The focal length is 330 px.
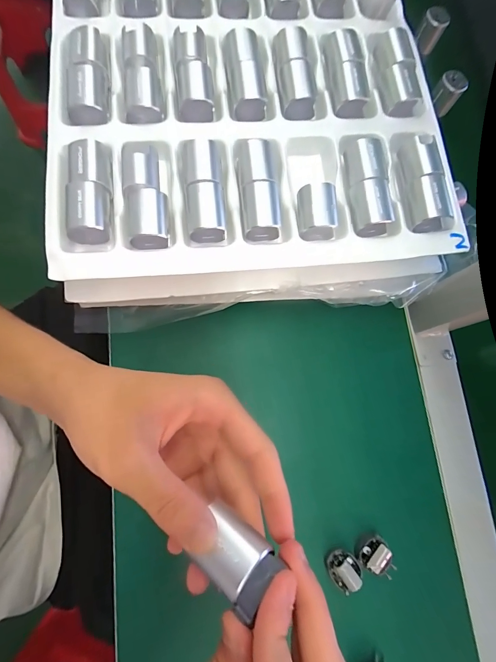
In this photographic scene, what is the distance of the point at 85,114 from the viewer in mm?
258

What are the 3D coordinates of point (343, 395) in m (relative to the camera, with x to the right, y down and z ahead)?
(0.105, 0.071, 0.371)

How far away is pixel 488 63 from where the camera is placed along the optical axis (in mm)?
1223

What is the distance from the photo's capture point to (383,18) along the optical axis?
0.309 m

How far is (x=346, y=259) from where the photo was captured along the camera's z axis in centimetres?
25.7

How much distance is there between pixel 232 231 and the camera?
0.257 meters

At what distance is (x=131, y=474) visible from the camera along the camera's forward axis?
0.515 ft

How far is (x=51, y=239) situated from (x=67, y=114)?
0.346 ft

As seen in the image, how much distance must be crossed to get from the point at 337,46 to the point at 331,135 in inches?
3.21

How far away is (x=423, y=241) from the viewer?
0.264 meters

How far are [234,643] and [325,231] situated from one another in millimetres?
260

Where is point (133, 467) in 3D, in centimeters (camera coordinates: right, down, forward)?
(-5.4, 6.4, 15.7)

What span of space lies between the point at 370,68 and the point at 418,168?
125mm

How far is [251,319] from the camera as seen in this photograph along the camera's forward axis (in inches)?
14.31

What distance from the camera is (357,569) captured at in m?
0.282

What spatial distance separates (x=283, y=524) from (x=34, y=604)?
14.29 inches

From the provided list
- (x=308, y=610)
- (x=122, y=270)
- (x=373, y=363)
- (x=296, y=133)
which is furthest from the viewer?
(x=373, y=363)

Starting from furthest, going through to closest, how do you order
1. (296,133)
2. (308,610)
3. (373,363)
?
1. (373,363)
2. (296,133)
3. (308,610)

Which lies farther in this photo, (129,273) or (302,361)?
(302,361)

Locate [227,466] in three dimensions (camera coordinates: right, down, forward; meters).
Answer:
(-0.012, 0.079, 0.195)

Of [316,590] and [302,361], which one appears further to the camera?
[302,361]

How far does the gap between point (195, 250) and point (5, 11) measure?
3.294 ft

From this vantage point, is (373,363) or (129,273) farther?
(373,363)
